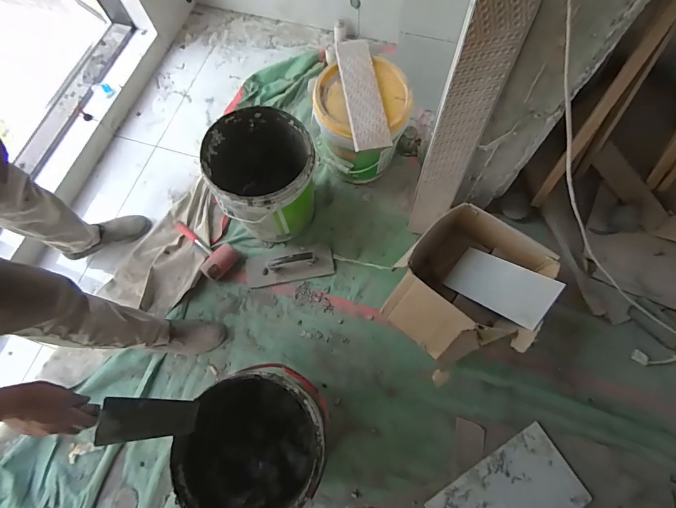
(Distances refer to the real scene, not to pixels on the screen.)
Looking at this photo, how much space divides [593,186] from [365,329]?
0.968 m

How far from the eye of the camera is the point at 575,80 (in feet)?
2.442

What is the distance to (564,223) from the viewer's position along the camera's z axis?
123.2 cm

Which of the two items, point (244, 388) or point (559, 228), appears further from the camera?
point (559, 228)

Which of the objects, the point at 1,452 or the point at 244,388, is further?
the point at 1,452

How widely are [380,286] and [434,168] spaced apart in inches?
16.66

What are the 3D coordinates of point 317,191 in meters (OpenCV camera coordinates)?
(-0.074, -0.233, 1.375)

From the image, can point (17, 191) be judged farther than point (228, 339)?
No

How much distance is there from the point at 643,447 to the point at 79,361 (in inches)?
68.11

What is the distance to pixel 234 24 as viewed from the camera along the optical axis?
1.721m

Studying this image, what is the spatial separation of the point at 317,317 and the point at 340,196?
44.6 centimetres

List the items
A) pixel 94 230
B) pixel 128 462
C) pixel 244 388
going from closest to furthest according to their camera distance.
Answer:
pixel 244 388 → pixel 128 462 → pixel 94 230

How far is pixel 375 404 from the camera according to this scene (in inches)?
44.53

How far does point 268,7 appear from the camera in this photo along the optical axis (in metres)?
1.665

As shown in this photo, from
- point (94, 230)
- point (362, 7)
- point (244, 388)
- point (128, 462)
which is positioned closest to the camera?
point (244, 388)

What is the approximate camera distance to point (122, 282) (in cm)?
131.4

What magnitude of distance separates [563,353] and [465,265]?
1.306ft

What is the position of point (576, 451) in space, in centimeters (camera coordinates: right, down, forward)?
(67.7, 55.8, 106.1)

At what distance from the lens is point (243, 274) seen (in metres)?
1.304

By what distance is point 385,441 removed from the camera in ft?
3.606

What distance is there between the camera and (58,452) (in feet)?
3.832

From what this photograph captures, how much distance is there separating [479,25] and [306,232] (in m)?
0.826

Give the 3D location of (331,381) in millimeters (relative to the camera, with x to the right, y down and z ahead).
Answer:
(-19, 390, 1163)
